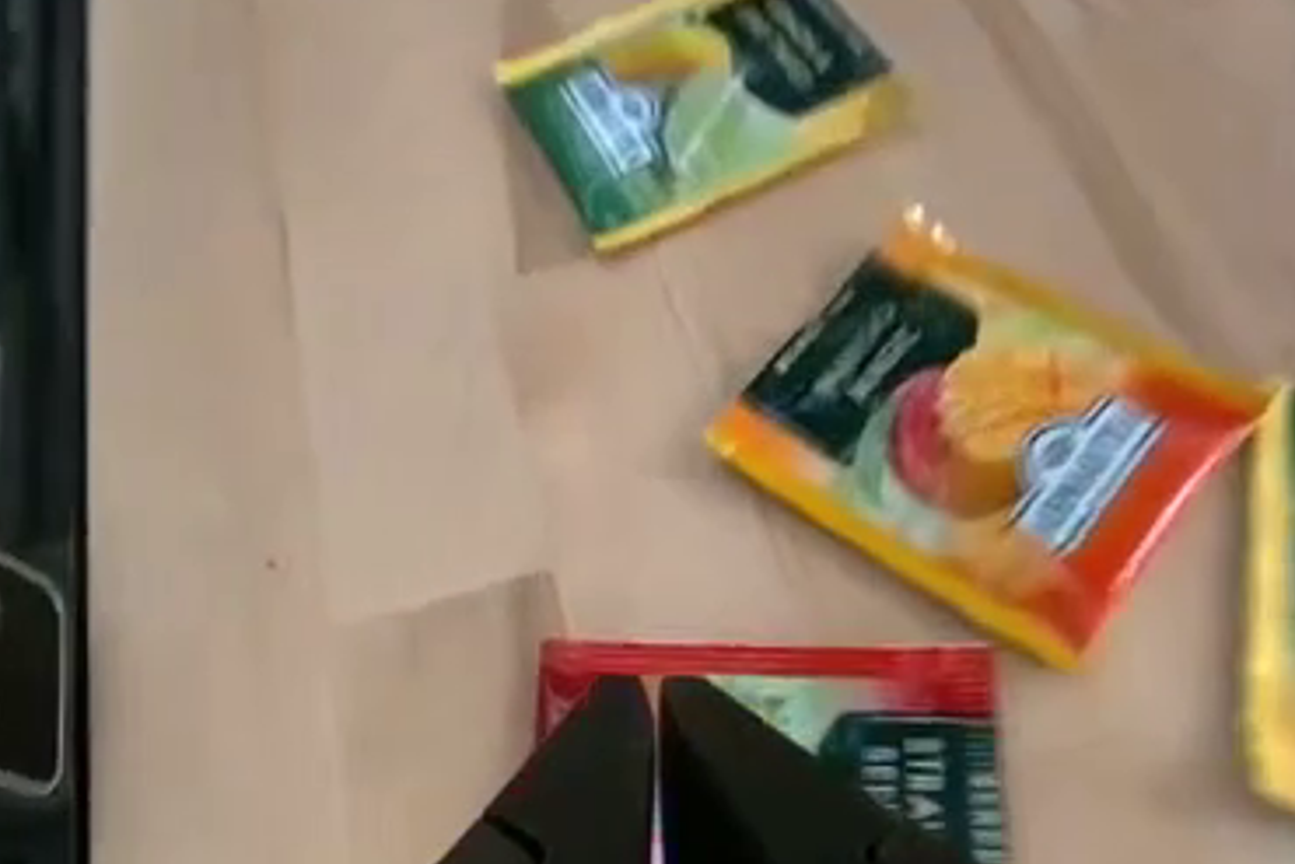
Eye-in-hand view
[request] Wider than 10 cm? I mean the yellow-orange tea packet at pixel 971,421.
[reply] no
[request] Let me know the depth of the yellow-orange tea packet at pixel 971,421.
[reply] 20.3 cm
[request] Give an estimate of the distance between the yellow-orange tea packet at pixel 971,421 and the red packet at pixel 883,711.
[reply] 5.7 cm
